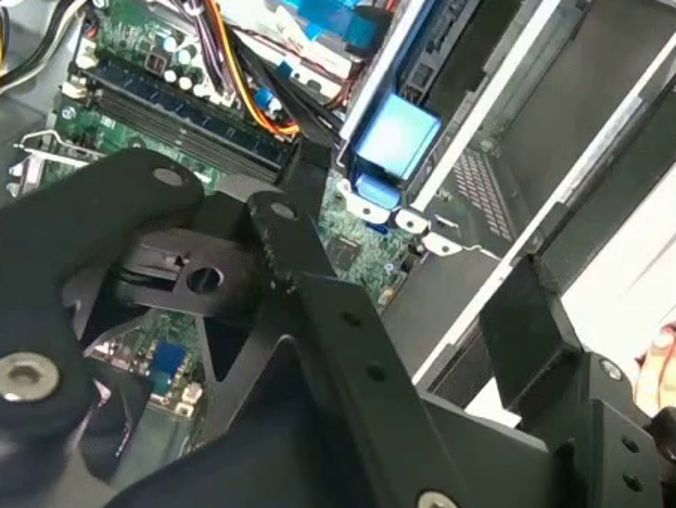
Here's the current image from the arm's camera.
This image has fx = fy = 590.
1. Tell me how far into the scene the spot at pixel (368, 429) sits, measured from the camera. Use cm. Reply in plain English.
It's 7.0 cm away.
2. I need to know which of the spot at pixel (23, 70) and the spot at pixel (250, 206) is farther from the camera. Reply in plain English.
The farther one is the spot at pixel (23, 70).
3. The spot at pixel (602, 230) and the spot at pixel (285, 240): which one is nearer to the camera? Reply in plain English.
Going with the spot at pixel (285, 240).
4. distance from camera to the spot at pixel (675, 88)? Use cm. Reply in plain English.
Roughly 18.5 cm from the viewpoint.
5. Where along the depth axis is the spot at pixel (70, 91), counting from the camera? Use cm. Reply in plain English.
I'd estimate 34.8 cm.
